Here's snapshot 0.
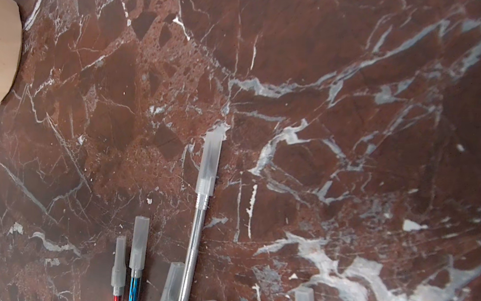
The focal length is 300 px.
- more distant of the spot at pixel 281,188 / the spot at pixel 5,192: the spot at pixel 5,192
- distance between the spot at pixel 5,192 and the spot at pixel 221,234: 0.38 m
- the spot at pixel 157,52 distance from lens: 0.26 m
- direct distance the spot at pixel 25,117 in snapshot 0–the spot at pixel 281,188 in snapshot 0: 0.38 m
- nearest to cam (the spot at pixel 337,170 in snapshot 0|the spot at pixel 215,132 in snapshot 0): the spot at pixel 337,170 in snapshot 0
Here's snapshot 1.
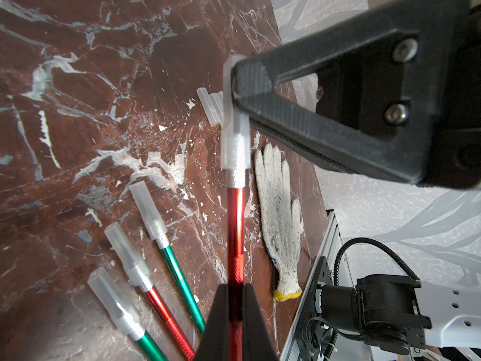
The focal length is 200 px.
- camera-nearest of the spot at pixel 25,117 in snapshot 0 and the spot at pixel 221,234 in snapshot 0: the spot at pixel 221,234 in snapshot 0
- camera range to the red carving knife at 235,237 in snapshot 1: 0.09 m
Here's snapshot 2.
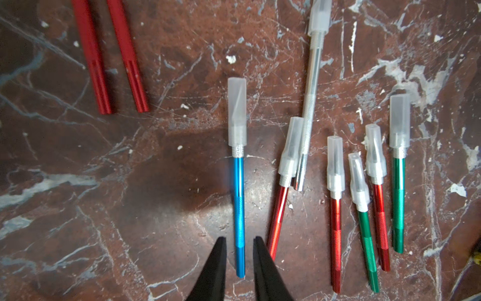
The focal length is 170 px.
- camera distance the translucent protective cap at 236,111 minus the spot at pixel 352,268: -0.06 m
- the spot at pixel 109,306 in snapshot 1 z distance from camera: 0.11 m
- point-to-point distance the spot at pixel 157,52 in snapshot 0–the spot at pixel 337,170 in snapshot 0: 0.17 m
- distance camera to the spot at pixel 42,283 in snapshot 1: 0.10 m
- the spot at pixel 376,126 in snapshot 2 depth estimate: 0.13 m
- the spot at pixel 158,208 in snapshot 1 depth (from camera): 0.16 m
